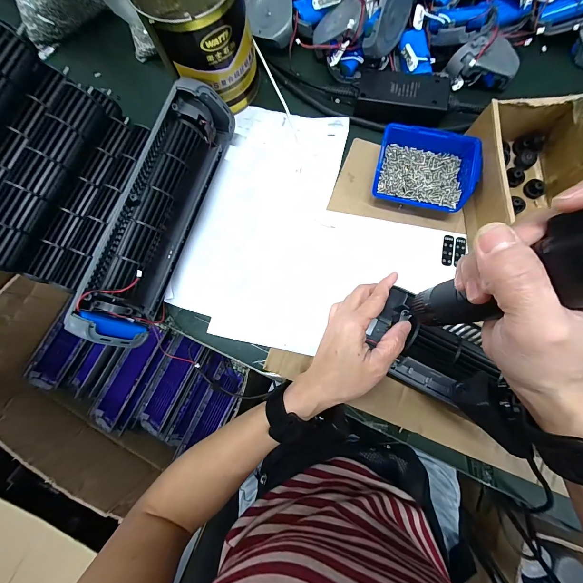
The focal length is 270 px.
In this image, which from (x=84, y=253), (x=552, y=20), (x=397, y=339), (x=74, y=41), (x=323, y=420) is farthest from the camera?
(x=74, y=41)

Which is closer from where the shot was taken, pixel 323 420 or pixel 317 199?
pixel 323 420

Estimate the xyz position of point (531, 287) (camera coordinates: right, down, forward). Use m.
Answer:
(0.109, -0.002, 0.123)

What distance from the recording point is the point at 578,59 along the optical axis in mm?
365

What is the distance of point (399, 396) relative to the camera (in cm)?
31.6

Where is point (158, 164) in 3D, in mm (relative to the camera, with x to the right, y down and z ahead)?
(-155, -148, 317)

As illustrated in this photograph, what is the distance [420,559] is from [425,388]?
167 millimetres

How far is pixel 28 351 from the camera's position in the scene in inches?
24.93

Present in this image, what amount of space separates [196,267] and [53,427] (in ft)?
1.914

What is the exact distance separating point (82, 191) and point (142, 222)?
99 millimetres

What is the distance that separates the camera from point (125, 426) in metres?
0.653

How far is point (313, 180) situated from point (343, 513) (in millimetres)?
387

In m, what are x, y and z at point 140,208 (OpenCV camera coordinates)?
(-0.171, -0.095, 0.310)

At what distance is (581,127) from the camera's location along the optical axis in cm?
29.3

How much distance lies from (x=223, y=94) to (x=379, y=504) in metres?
0.541

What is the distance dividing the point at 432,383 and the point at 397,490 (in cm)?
21.4

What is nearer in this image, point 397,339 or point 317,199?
point 397,339

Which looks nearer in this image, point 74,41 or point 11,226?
point 11,226

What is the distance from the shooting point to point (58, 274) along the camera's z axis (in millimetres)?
326

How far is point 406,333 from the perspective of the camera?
0.268 meters

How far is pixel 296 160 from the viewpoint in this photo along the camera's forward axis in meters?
0.370

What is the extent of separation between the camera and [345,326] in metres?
0.264

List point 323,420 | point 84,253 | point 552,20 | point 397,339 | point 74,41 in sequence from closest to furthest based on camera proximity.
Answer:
point 397,339
point 323,420
point 84,253
point 552,20
point 74,41
